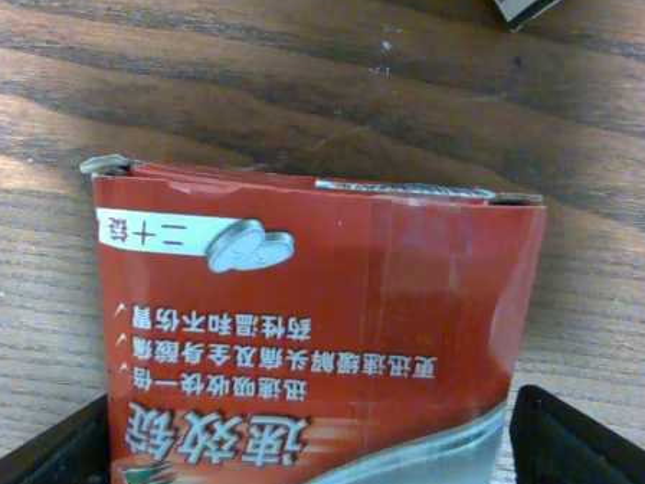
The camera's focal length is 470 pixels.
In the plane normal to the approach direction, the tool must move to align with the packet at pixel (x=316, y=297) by 0.0 inches right and 1.4 inches up.
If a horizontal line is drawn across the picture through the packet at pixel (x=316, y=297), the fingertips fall below it.
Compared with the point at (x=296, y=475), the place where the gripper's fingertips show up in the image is higher.
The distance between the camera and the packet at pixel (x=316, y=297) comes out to 2.7 inches.
